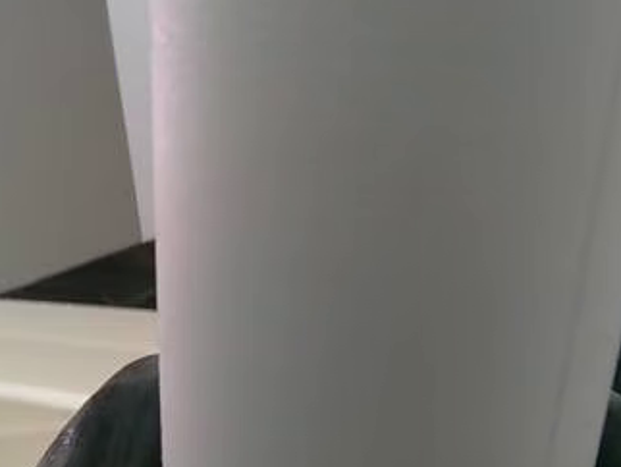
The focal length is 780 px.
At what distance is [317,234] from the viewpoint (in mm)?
54

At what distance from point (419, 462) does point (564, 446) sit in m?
0.012

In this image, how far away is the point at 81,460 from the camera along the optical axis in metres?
0.062

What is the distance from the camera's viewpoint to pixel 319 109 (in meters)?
0.054

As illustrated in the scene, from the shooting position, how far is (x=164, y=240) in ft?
0.202

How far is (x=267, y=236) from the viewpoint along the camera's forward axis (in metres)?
0.055

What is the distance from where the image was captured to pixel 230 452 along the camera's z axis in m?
0.056

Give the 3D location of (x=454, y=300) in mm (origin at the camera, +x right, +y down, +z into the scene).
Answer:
(10, 5, 54)

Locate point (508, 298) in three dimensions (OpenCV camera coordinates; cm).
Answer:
(1.3, 0.5, 5.4)

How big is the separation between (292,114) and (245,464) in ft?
0.082

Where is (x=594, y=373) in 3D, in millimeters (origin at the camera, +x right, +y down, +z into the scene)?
(21, 10, 58)

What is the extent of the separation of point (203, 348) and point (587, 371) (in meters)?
0.028

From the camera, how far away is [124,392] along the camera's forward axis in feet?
0.231

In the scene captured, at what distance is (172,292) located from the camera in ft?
0.198

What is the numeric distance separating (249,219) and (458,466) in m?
0.023

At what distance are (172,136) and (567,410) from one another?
0.117 ft

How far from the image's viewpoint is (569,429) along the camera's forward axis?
57 millimetres
